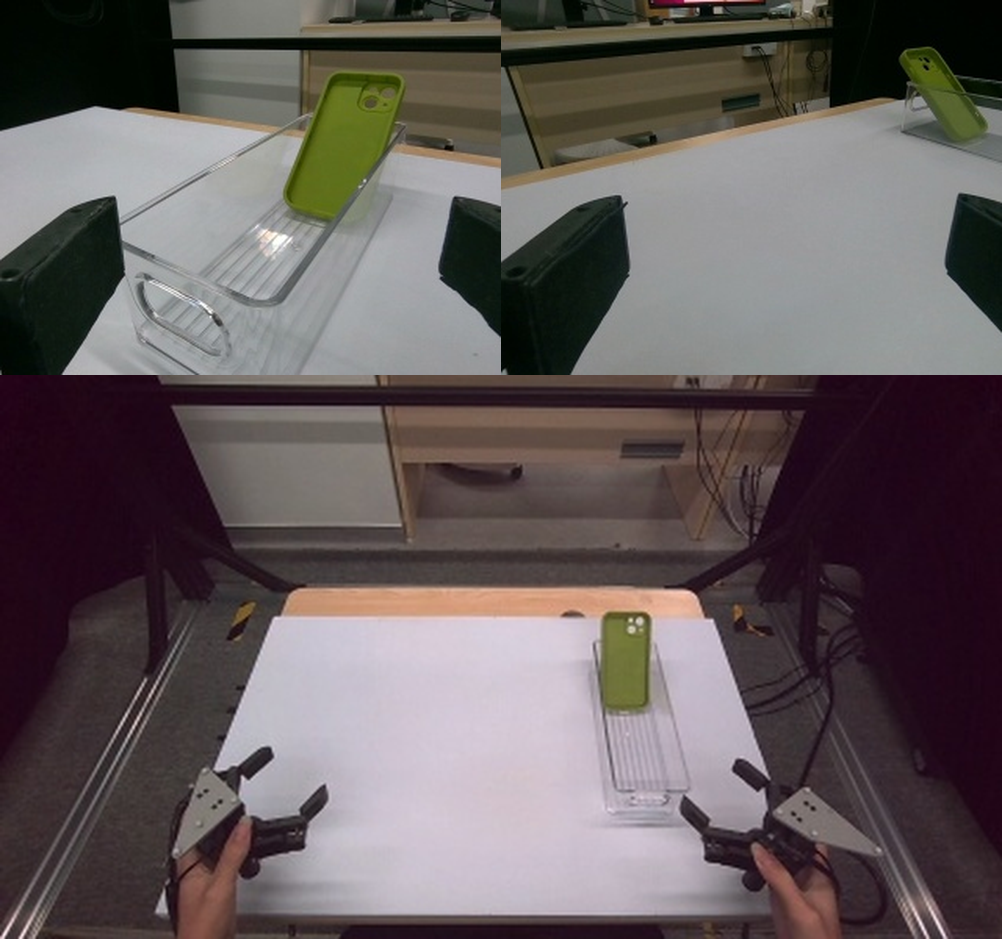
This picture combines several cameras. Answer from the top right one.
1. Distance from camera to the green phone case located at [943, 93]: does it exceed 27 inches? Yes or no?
No.
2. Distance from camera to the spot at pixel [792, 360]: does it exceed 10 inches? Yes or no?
No.
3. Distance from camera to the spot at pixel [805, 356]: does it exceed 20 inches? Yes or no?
No.
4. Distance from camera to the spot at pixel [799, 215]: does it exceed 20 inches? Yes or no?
No.
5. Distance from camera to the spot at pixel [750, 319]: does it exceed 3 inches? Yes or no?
Yes.
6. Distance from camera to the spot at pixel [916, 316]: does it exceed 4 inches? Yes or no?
Yes.
